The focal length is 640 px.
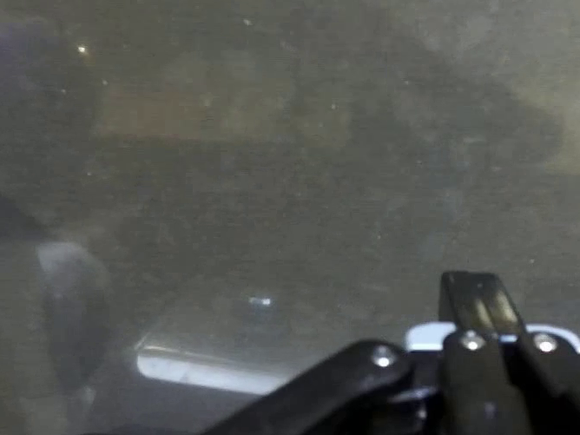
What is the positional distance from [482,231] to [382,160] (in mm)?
47

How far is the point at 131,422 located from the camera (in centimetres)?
30.0

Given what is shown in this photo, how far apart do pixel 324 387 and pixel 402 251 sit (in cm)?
14.4

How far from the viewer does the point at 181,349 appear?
0.282 meters

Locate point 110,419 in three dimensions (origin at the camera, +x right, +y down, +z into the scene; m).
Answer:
(-0.082, 0.094, 0.301)

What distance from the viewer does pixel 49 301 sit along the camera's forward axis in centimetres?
28.5

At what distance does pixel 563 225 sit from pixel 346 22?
10.9 cm

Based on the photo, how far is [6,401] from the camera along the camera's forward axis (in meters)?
0.307

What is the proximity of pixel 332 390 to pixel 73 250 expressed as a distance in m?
0.193

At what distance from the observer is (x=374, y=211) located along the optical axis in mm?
244

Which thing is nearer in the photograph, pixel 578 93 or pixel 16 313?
pixel 578 93

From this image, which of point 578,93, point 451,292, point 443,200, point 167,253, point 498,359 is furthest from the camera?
point 167,253

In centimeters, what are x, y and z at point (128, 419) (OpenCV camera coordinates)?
(-7.4, 9.4, 30.0)

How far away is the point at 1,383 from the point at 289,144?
0.178 meters

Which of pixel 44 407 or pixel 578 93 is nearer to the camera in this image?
pixel 578 93

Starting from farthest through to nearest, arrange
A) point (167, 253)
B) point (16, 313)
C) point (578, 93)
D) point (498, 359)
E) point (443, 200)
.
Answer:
point (16, 313)
point (167, 253)
point (443, 200)
point (578, 93)
point (498, 359)

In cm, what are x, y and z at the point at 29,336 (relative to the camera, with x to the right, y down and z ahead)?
(-11.4, 5.3, 29.3)

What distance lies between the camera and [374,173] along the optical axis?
0.239 metres

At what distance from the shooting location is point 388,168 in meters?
0.237

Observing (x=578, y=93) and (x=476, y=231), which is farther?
(x=476, y=231)

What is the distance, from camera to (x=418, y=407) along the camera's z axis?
0.118 meters

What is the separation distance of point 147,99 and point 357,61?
0.080m

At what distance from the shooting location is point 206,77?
0.240 meters
